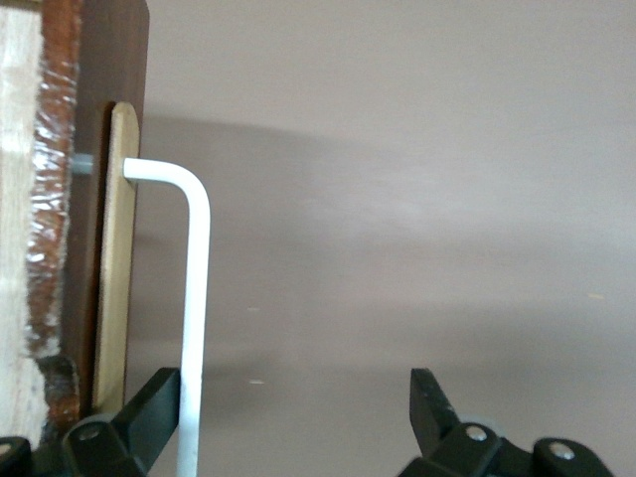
To line the gripper up with the handle at 196,299, it should move 3.4 centimeters to the left and 4.4 centimeters up.
In camera coordinates, the handle at 196,299 has a depth of 13.8 centimeters.
